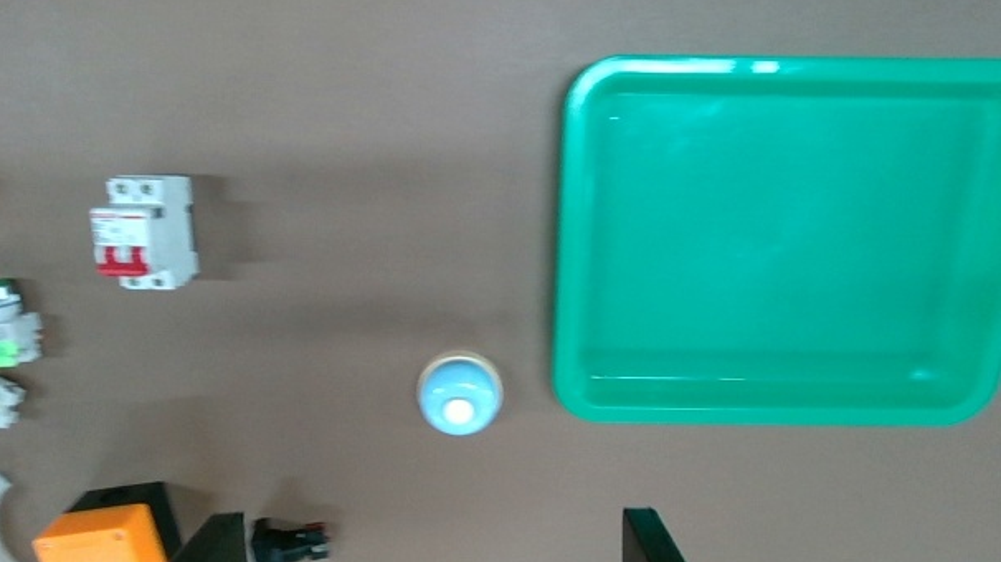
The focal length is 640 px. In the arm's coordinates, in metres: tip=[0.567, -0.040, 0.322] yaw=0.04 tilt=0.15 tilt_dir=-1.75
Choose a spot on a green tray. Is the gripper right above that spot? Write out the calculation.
Green tray: pixel (780, 404)
Where the gripper would land: (471, 254)
Gap right in the picture ≈ 0.238 m
Gap up in the picture ≈ -0.116 m
Picture right, in the arm's axes = (cos(yaw), sin(yaw)) = (cos(0.04), sin(0.04)) = (0.999, 0.040)
Picture up, in the arm's axes = (-sin(yaw), cos(yaw)) = (-0.040, 0.999)
Move = gap right × picture right + gap up × picture up = 0.238 × (0.999, 0.040) + (-0.116) × (-0.040, 0.999) = (0.242, -0.106) m
New position = tip + move = (0.567, -0.040) + (0.242, -0.106) = (0.809, -0.146) m
Distance to move = √(0.242² + (-0.106)²) = 0.264 m
Lined up (within 0.02 m)? 0.264 ≥ 0.02, so no
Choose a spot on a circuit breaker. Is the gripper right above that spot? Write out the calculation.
Circuit breaker: pixel (146, 228)
Where the gripper would land: (471, 254)
Gap right in the picture ≈ -0.210 m
Gap up in the picture ≈ 0.032 m
Picture right, in the arm's axes = (cos(yaw), sin(yaw)) = (cos(0.04), sin(0.04)) = (0.999, 0.040)
Picture up, in the arm's axes = (-sin(yaw), cos(yaw)) = (-0.040, 0.999)
Move = gap right × picture right + gap up × picture up = -0.210 × (0.999, 0.040) + 0.032 × (-0.040, 0.999) = (-0.211, 0.024) m
New position = tip + move = (0.567, -0.040) + (-0.211, 0.024) = (0.356, -0.016) m
Distance to move = √((-0.211)² + 0.024²) = 0.212 m
Lined up (within 0.02 m)? 0.212 ≥ 0.02, so no
